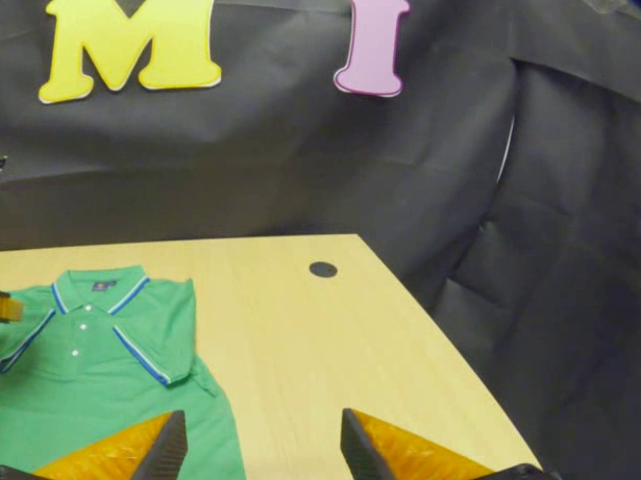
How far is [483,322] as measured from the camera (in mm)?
850

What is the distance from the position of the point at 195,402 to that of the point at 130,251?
0.429m

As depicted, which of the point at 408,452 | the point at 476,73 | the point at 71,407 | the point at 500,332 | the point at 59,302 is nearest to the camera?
the point at 408,452

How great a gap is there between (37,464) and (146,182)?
570 mm

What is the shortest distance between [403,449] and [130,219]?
2.199 feet

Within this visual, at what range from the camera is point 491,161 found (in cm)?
78.1

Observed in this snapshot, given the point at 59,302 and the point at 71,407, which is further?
the point at 59,302

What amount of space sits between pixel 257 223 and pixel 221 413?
488mm

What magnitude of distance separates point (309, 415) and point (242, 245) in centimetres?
45.4

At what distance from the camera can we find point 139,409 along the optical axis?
274 millimetres

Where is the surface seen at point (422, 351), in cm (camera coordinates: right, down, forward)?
(15.5, 17.7, 44.5)

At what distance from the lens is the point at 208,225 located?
2.224 ft

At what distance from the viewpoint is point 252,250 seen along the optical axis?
2.215 ft

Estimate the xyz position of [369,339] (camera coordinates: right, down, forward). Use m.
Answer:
(0.075, 0.161, 0.460)

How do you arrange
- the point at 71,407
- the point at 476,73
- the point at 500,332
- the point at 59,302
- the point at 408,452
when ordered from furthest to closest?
the point at 500,332, the point at 476,73, the point at 59,302, the point at 71,407, the point at 408,452

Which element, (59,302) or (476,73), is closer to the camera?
(59,302)

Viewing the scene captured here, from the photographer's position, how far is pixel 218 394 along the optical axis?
323mm

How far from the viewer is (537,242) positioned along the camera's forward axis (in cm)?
71.0

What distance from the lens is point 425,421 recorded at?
324 mm

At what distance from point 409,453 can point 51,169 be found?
71.4 centimetres

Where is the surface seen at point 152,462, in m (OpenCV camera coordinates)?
(-0.054, 0.086, 0.078)

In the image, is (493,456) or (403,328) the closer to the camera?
(493,456)

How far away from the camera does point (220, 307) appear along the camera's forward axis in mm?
482
